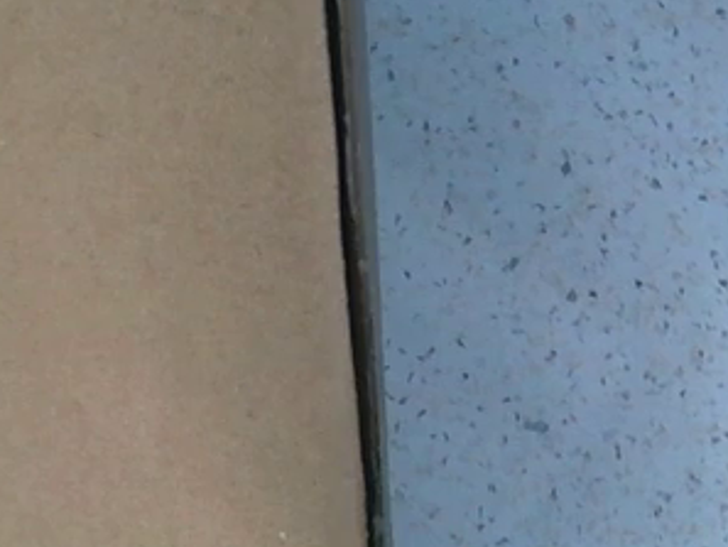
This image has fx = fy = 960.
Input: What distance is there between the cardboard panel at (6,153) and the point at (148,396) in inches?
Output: 2.8in.
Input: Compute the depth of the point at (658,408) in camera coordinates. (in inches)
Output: 11.1in.
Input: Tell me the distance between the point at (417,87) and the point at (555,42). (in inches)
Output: 1.7in.
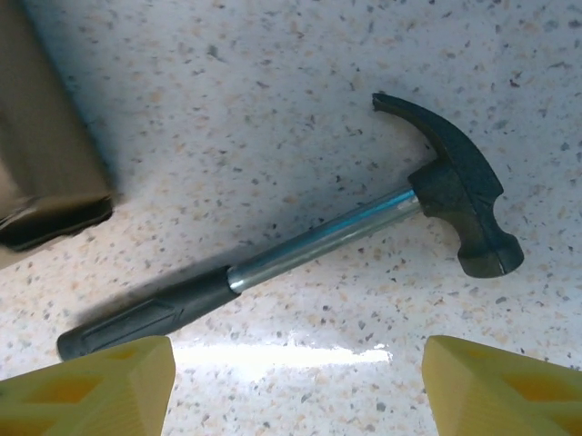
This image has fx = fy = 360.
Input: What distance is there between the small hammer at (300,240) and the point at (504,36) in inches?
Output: 3.5in.
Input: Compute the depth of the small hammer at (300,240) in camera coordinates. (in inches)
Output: 4.7in.
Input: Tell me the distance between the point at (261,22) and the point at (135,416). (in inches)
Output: 4.7in.
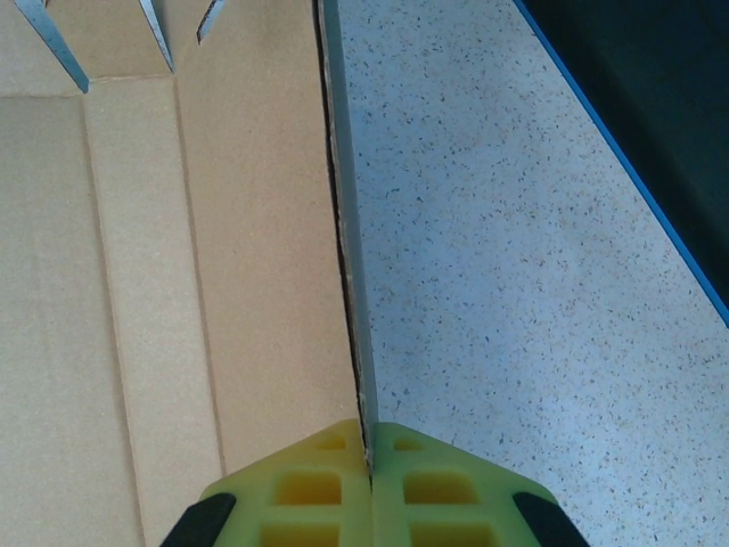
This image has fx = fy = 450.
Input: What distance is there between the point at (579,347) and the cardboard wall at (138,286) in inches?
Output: 11.9in.
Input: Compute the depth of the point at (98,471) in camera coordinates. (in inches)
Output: 9.5in.
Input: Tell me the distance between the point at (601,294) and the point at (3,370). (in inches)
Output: 15.4in.
